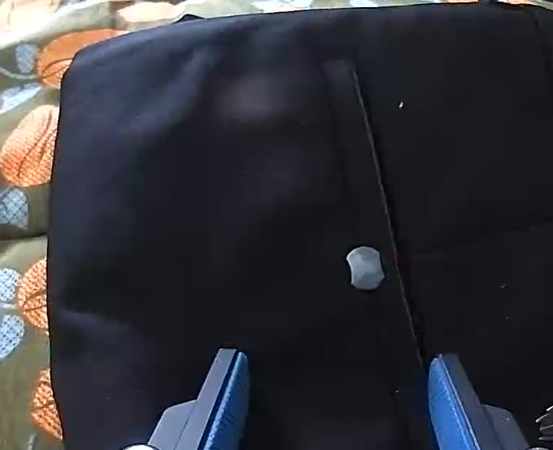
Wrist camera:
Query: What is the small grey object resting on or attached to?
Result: The black fabric item
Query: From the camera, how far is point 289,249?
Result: About 5.8 inches.
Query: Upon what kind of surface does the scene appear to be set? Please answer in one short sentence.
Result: The scene is set on a greenish cloth with an orange and pale blue-grey printed pattern.
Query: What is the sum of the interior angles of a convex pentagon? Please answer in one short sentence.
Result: The interior angles of a convex pentagon sum to 540 degrees.
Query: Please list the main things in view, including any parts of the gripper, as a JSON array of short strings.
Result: ["black fabric item", "small grey object", "patterned cloth", "two gripper fingers with blue pads"]
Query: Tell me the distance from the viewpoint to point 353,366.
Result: About 5.5 inches.
